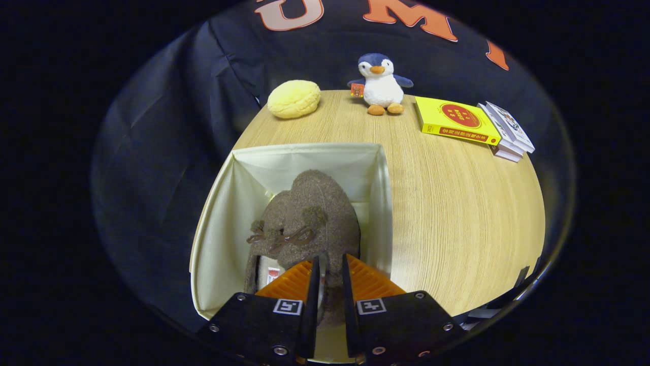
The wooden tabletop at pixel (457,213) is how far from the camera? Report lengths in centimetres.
Approximately 27.1 cm
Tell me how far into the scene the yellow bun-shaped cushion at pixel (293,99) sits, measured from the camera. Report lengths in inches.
Approximately 15.6 in
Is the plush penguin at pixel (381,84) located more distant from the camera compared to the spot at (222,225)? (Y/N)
Y
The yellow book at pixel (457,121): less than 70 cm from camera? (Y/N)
Y
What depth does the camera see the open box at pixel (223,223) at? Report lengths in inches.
Approximately 7.4 in
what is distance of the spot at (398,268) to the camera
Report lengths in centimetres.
Approximately 24.3 cm
